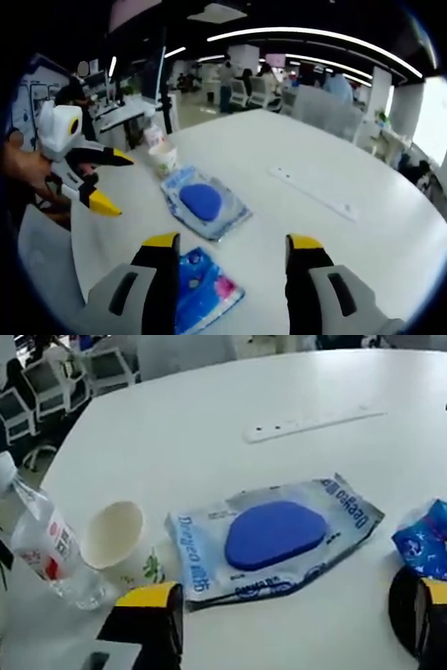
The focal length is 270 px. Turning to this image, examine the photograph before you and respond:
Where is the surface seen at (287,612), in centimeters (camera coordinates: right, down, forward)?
(5.2, 10.0, 21.7)

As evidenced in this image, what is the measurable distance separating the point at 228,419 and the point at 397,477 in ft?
1.102

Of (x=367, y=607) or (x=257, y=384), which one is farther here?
(x=257, y=384)

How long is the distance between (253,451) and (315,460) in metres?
0.099

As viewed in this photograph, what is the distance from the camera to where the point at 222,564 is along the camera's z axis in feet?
0.862

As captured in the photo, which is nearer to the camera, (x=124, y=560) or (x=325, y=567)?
(x=124, y=560)

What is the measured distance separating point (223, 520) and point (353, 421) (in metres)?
0.323

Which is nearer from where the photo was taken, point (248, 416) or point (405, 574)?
point (405, 574)

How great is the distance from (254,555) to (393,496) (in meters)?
0.193

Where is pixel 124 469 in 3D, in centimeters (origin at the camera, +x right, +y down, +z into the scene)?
(-17.6, -5.2, 44.1)

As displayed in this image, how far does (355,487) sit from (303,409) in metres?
0.254

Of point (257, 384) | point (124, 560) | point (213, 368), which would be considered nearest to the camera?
point (124, 560)

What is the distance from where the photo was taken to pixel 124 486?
1.322 feet

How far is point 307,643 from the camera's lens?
193 millimetres

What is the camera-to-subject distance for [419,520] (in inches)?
8.04

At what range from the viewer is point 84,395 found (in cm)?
211.9

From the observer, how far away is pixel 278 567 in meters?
0.248

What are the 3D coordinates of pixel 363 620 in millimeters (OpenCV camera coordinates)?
(114, 108, 192)

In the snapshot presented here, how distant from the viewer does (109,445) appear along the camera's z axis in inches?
20.65

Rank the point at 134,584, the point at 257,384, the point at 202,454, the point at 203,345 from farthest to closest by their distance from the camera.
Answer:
1. the point at 203,345
2. the point at 257,384
3. the point at 202,454
4. the point at 134,584

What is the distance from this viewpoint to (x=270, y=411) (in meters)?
0.509

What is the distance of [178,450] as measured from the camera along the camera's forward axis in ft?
1.489

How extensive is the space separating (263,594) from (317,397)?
47.7cm
